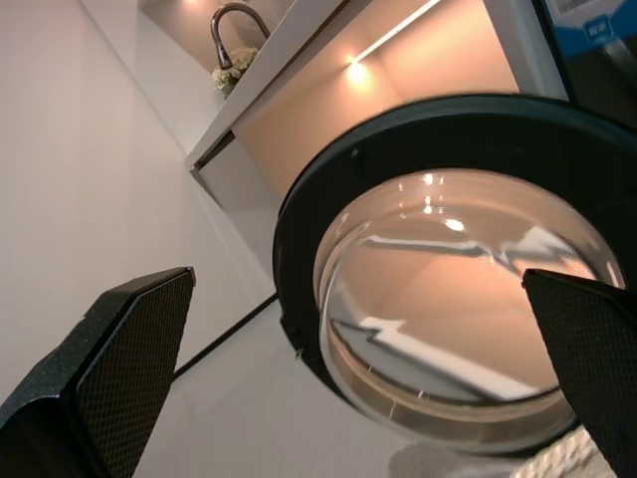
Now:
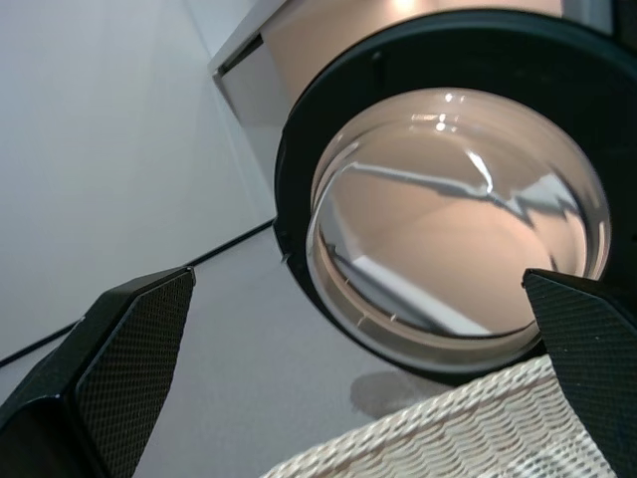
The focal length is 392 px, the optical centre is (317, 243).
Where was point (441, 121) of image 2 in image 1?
[430, 201]
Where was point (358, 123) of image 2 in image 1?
[349, 215]
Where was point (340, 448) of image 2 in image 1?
out of view
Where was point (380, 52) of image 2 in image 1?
[358, 149]
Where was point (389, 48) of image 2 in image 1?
[366, 143]
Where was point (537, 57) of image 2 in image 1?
[507, 131]
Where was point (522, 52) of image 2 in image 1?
[491, 129]
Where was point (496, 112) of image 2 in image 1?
[480, 184]
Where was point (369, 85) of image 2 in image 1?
[353, 178]
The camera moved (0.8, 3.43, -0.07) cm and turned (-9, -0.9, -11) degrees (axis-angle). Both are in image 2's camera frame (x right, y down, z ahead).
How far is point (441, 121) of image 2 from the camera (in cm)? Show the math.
Same point in image 1: (430, 201)
Lens distortion: small
With the camera's turn undone = (430, 201) rotated by (9, 0.9, 11) degrees = (452, 161)
Parallax in y = 161 - 121 = 40 px
Pixels from centre = 161 - 243 = -82 px
Depth = (focal length * move down - pixels from centre * move ahead) / parallax = (392 * 3.43 - (-82) * (-0.07)) / 40 = (1344.56 - 5.74) / 40 = 1338.82 / 40 = 33.5 cm
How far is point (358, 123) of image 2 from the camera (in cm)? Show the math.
Same point in image 1: (349, 215)
Lens distortion: small
With the camera's turn undone = (349, 215) rotated by (9, 0.9, 11) degrees = (367, 160)
Parallax in y = 160 - 123 = 37 px
Pixels from centre = 160 - 243 = -83 px
Depth = (focal length * move down - pixels from centre * move ahead) / parallax = (392 * 3.43 - (-83) * (-0.07)) / 37 = (1344.56 - 5.81) / 37 = 1338.75 / 37 = 36.2 cm
